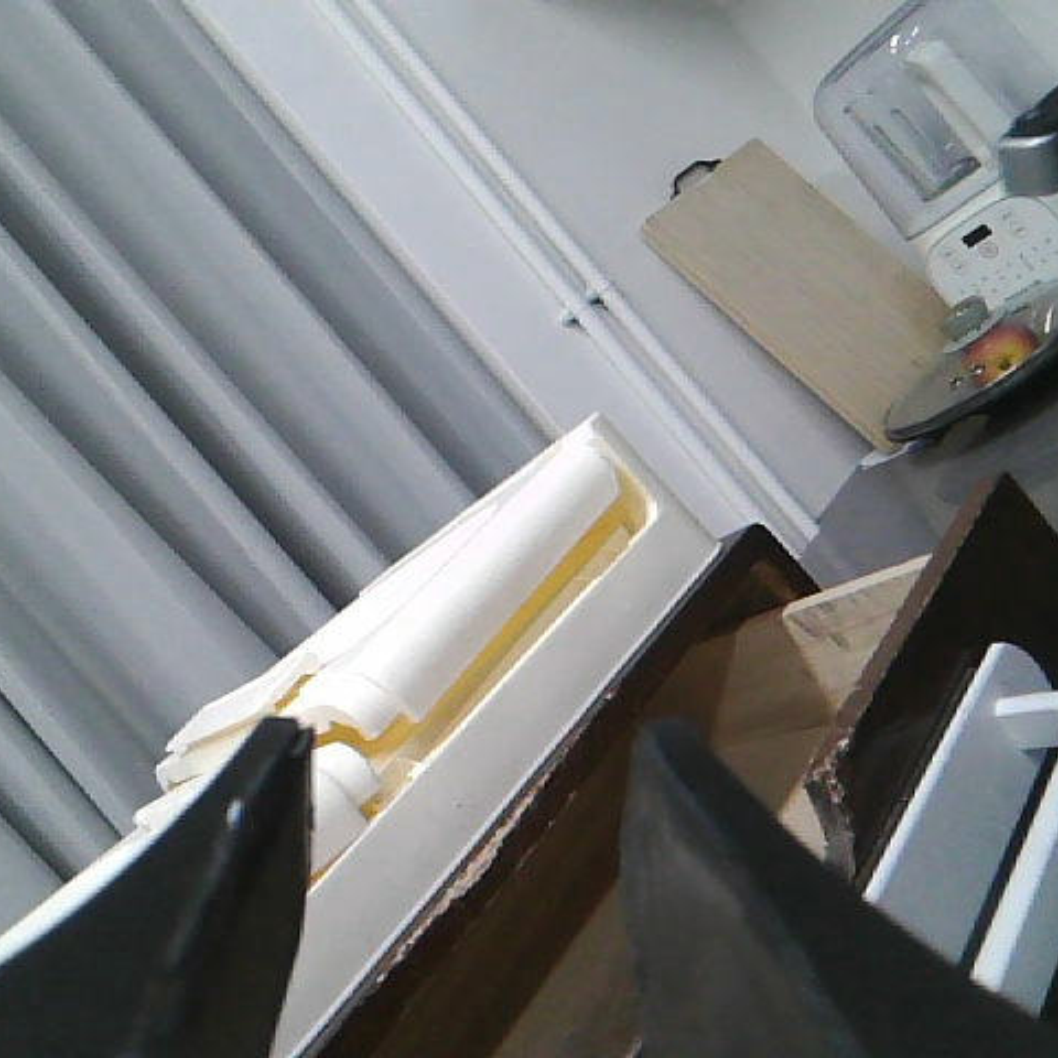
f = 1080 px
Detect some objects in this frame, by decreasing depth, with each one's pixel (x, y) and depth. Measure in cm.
wooden cutting board: [838, 309]; 130.8 cm
red apple: [1003, 347]; 104.4 cm

